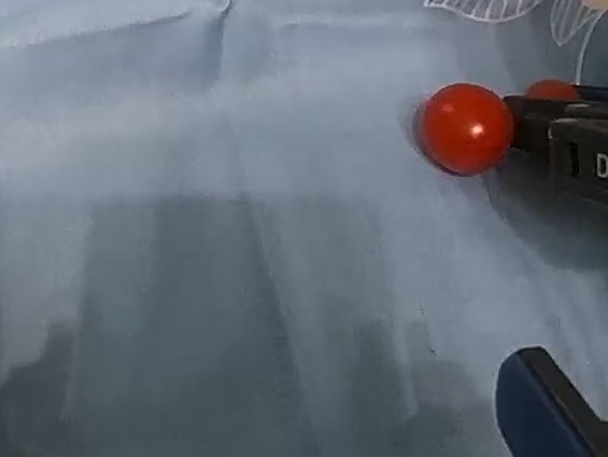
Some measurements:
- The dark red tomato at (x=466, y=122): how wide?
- ~3.1 cm
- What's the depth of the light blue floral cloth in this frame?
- ~20.6 cm
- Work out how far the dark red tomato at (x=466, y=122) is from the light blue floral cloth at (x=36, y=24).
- ~14.4 cm
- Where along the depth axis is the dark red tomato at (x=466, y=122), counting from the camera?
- ~20.6 cm
